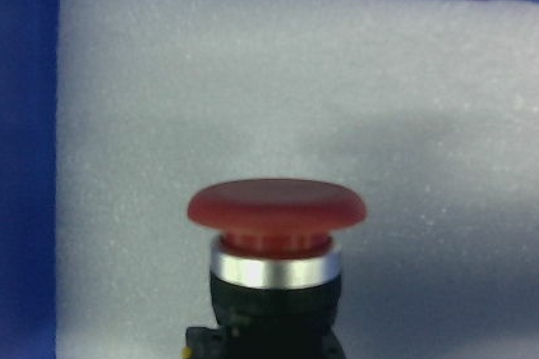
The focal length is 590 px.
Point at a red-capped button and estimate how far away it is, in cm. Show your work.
Position in the image: (266, 217)
Opposite edges: (190, 218), (363, 218)
Size in pixels = 363 − 190 = 173 px
Physical size ≈ 3.8 cm
Distance = focal length × physical size ÷ size in pixels = 590 × 3.8 ÷ 173 = 13.0 cm
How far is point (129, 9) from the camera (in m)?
0.170
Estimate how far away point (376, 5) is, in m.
0.168
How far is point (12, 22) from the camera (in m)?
0.157
